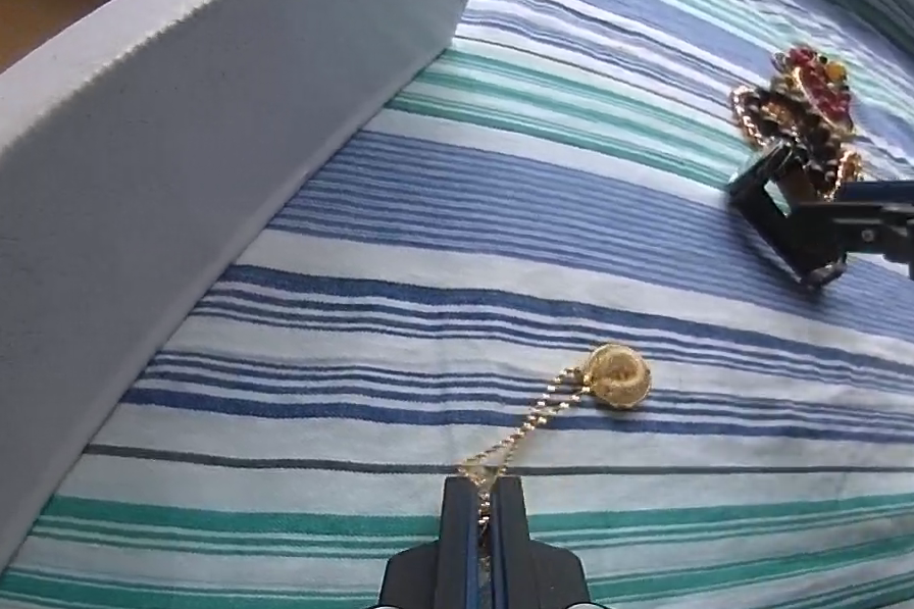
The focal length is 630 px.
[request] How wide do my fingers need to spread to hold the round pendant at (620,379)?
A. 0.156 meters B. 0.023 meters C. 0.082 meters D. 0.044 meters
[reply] B
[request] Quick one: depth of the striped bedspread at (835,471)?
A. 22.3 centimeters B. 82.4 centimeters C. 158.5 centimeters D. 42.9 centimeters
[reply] A
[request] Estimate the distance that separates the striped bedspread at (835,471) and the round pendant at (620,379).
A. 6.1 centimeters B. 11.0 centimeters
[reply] B
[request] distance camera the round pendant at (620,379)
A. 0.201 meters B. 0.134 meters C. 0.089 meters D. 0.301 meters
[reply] A
